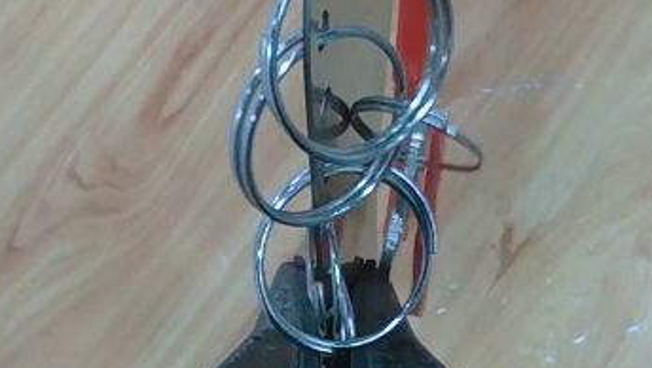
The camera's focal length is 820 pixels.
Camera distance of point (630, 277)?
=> roughly 12.5 inches
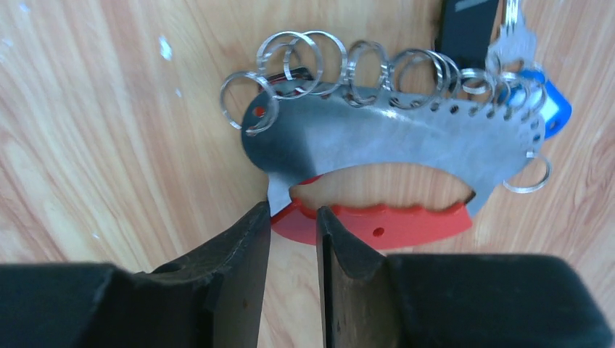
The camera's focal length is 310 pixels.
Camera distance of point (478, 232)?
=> roughly 7.6 inches
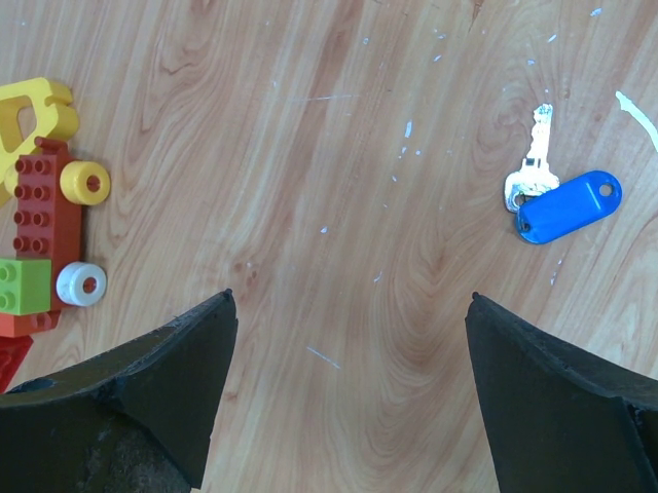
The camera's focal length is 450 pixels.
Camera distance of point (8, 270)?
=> roughly 10.3 inches
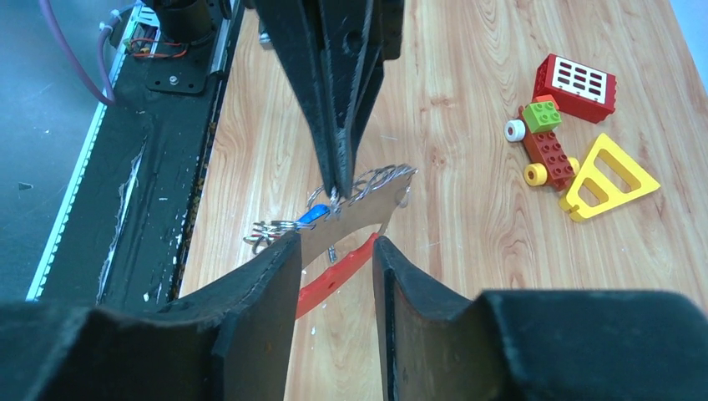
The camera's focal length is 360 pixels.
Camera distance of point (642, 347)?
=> roughly 1.2 inches
